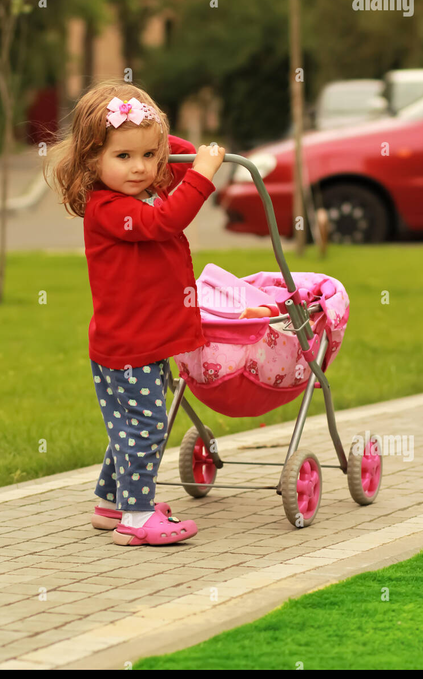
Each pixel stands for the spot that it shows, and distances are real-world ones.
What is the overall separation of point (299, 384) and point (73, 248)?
22516 millimetres

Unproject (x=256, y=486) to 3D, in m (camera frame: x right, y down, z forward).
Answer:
(0.19, 0.62, 10.10)

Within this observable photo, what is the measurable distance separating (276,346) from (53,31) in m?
43.0

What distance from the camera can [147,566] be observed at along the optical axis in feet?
28.2

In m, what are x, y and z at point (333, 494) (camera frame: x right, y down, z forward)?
(0.54, 0.68, 10.59)

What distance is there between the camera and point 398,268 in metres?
25.5

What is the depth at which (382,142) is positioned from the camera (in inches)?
1067

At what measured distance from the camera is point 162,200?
9.03 meters

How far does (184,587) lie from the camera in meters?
8.06

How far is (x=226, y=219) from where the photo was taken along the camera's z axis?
27.4 metres

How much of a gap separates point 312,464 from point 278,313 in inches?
24.8

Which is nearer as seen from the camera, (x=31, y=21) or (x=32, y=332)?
(x=32, y=332)

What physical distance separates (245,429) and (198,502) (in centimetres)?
256

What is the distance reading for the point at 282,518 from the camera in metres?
9.88

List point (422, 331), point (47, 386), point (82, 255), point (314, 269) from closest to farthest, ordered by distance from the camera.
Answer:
point (47, 386) → point (422, 331) → point (314, 269) → point (82, 255)

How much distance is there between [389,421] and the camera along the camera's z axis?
514 inches

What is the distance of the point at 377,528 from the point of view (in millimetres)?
9468

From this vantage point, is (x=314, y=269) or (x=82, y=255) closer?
(x=314, y=269)

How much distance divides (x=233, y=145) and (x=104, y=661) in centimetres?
6817

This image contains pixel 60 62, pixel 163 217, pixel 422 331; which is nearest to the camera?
pixel 163 217

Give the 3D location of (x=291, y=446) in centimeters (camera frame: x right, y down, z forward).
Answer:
(32, 42, 952)

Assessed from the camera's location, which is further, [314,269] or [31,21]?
[31,21]

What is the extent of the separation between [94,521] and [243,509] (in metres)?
0.89
